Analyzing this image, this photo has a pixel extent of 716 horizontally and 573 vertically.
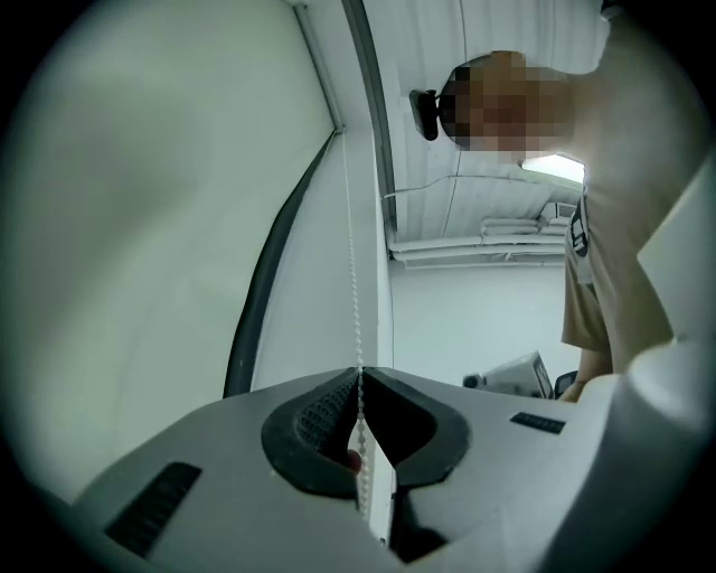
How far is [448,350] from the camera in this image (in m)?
1.583

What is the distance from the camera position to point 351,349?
260mm

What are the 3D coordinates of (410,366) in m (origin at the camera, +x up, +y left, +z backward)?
(-0.814, -0.513, -1.582)

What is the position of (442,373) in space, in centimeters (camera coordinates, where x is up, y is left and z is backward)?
(-87.5, -83.4, -149.2)

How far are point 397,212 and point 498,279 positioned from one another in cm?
155.2

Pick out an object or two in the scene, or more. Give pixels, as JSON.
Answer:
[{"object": "covering", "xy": [147, 223]}]

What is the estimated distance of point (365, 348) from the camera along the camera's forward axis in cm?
25.7

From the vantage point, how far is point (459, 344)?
1.588 metres

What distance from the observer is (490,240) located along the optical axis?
1481mm

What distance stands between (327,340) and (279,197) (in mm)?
397

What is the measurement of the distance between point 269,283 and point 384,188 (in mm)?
1570

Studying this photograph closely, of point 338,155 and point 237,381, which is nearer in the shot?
point 237,381

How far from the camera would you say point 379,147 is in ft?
3.823

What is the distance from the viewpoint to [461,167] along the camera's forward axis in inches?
47.69

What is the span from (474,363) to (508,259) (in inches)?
56.29

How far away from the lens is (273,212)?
392mm

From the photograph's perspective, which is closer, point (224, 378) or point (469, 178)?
point (224, 378)

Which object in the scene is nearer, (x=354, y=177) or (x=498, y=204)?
(x=354, y=177)
